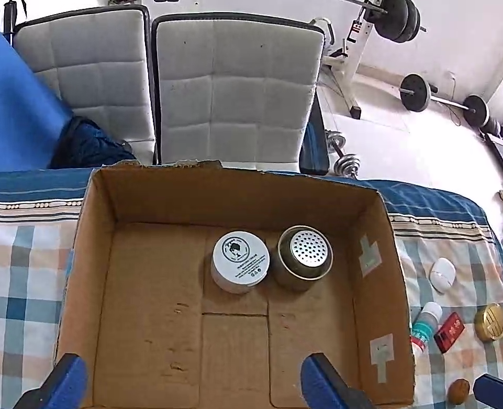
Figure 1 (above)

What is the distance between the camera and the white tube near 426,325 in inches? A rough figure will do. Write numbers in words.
fifteen inches

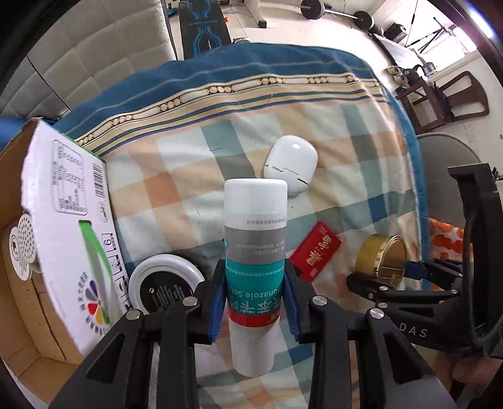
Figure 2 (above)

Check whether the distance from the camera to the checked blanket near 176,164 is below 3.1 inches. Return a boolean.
false

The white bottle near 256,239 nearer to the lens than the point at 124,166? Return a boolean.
true

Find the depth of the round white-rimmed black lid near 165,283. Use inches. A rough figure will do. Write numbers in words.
six inches

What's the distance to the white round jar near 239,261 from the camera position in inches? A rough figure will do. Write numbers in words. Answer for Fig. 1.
fifteen inches

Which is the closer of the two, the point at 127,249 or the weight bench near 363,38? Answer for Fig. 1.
the point at 127,249

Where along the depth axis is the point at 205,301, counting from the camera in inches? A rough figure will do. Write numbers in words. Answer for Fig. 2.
three inches

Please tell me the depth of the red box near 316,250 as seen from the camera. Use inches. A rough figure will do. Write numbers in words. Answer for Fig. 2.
eight inches

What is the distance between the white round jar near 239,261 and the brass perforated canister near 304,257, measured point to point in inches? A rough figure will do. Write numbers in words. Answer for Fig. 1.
three inches

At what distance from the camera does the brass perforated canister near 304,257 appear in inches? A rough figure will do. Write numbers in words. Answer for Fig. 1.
fourteen inches

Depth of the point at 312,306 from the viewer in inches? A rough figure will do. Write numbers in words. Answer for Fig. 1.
sixteen inches

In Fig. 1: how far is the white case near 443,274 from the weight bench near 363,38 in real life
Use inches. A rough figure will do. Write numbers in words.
seventy inches

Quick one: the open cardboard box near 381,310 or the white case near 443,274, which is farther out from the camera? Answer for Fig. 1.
the white case

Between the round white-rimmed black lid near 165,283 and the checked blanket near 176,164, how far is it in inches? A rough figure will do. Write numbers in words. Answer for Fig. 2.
four inches

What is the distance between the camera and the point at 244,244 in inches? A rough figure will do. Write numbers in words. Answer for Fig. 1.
fifteen inches

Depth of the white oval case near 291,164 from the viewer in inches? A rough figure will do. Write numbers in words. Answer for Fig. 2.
seven inches

